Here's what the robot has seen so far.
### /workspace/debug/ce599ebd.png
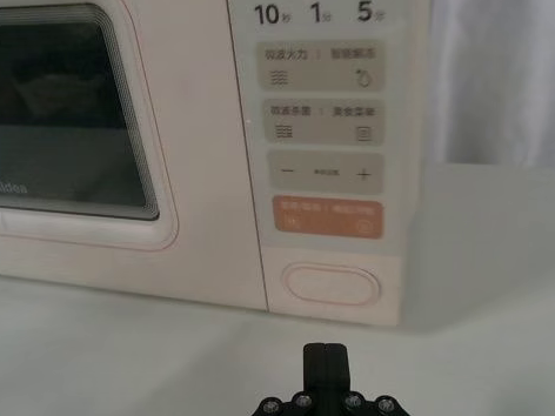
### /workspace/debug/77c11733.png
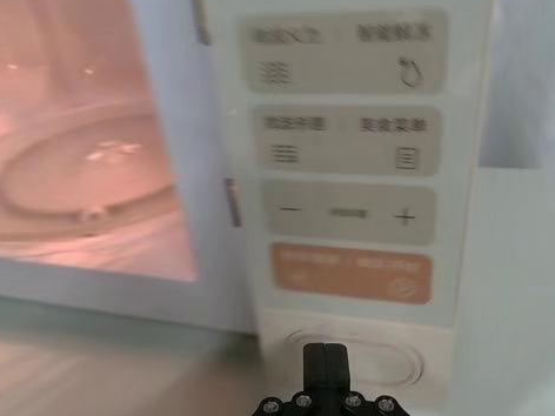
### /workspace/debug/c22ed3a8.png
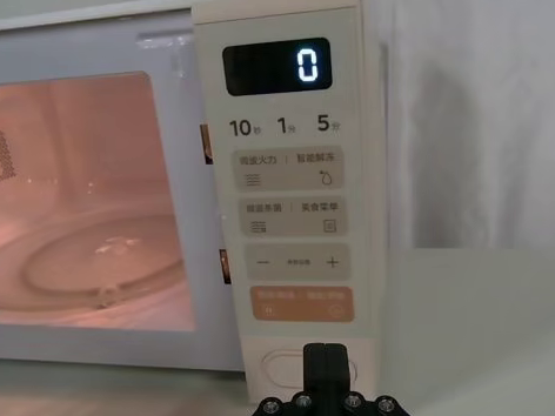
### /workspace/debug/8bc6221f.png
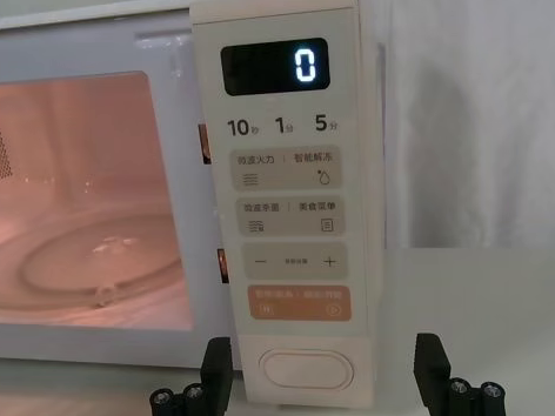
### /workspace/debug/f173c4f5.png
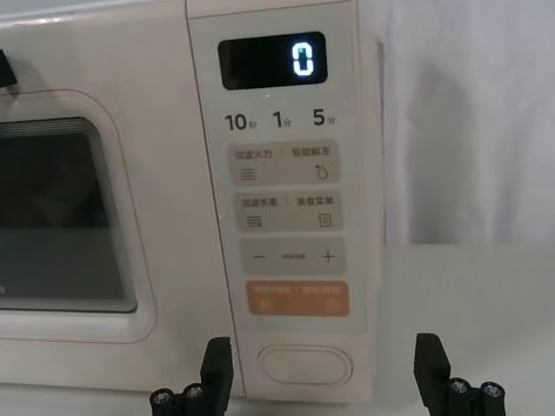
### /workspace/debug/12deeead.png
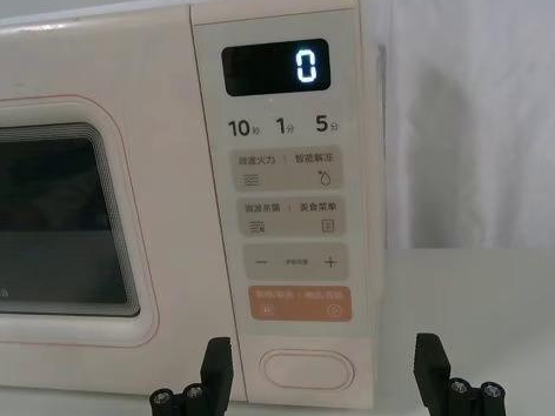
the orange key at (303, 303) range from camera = 26.1 centimetres
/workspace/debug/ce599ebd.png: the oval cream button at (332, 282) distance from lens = 26.4 centimetres
